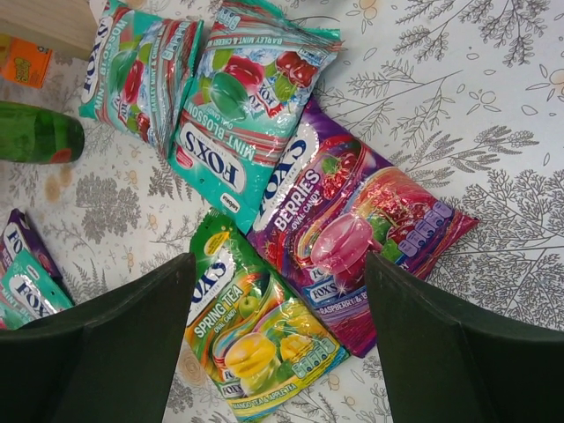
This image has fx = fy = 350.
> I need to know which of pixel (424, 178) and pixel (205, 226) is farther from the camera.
pixel (205, 226)
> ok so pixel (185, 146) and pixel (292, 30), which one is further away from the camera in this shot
pixel (185, 146)
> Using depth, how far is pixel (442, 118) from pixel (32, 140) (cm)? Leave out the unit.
42.3
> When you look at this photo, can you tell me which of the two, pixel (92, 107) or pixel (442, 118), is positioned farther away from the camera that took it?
pixel (92, 107)
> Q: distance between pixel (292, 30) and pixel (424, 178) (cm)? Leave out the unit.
14.6
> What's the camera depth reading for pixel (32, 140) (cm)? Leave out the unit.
38.8
